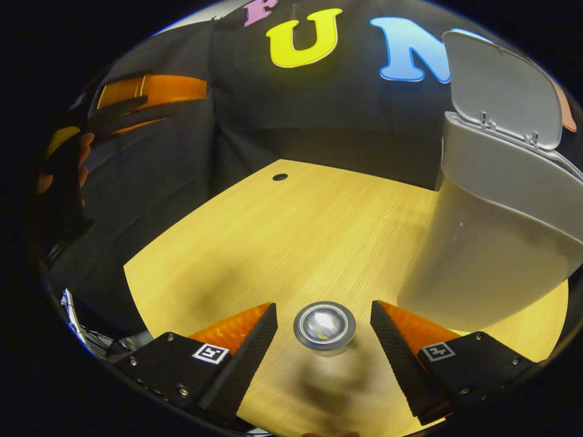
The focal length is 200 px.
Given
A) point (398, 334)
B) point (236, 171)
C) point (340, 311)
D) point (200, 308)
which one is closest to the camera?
point (398, 334)

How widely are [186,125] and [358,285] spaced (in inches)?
37.19

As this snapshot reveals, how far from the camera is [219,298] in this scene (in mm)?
303

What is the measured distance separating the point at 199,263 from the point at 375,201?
44.1 centimetres

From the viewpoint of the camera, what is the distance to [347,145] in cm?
52.4

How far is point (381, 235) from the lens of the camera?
13.79 inches

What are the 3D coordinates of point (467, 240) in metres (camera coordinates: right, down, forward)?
(0.134, 0.019, 0.102)

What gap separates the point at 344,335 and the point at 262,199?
18.02 inches

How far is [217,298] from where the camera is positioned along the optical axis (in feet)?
1.000

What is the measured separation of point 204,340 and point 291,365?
0.631 feet

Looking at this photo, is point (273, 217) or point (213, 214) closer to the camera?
point (273, 217)

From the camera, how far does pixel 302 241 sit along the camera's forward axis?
1.249 ft

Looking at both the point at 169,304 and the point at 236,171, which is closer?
the point at 169,304

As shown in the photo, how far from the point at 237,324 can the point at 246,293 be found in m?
0.220

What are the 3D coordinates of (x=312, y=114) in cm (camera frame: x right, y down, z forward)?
(5.1, -36.5, 51.9)

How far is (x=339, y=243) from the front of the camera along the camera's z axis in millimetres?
358

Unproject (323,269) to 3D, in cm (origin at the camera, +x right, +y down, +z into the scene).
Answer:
(5.4, 9.8, 31.8)

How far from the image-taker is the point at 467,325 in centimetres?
14.2

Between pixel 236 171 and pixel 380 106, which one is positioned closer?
pixel 380 106

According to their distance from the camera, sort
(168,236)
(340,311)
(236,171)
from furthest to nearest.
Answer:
(236,171), (168,236), (340,311)

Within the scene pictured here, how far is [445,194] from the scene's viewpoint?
0.364 ft

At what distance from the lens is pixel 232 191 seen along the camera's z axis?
24.31 inches

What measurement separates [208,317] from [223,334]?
0.798 ft
